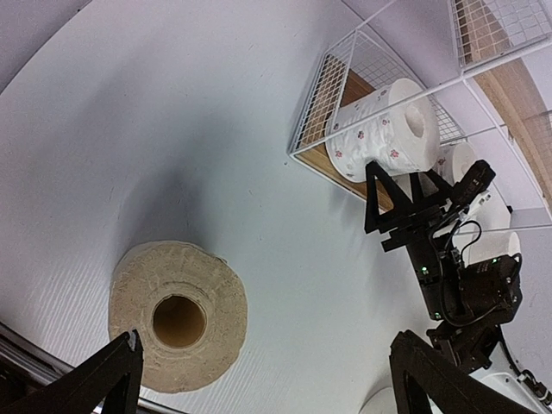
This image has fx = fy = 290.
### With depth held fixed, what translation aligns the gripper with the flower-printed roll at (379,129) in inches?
right by 4.7 in; up by 1.3 in

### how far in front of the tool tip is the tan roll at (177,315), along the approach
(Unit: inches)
3.6 in

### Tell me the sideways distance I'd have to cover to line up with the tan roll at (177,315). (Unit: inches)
left by 2.8 in

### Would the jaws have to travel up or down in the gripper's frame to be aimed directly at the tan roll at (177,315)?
down

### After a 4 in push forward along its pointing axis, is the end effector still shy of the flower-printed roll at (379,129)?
yes

